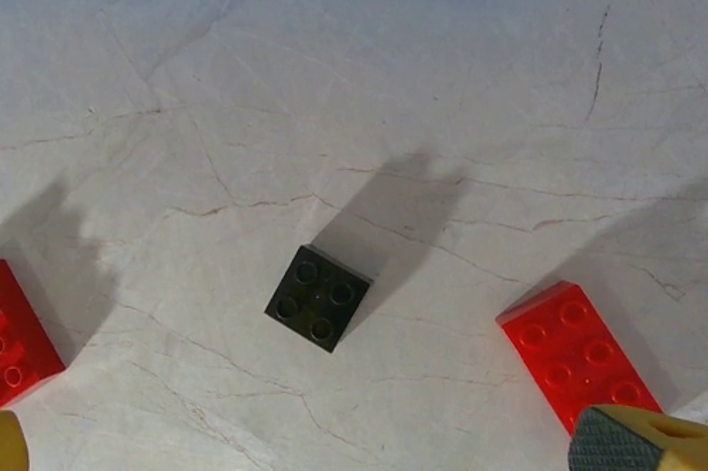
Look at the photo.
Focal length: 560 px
[request] For alignment with the studs-up brick at pixel <569, 351>, would you move the gripper left or right?
[reply] I'd say right.
[request] how far left-right is the small black cube brick at pixel <317, 298> relative to the hand
[reply] That's 0.009 m right.
[request] Estimate how much forward motion is left before the fingertips draw level with the small black cube brick at pixel <317, 298>.
[reply] Approximately 0.117 m.
[request] how far ahead along the gripper direction is the studs-up brick at pixel <569, 351>
[reply] The studs-up brick at pixel <569, 351>: 0.092 m.
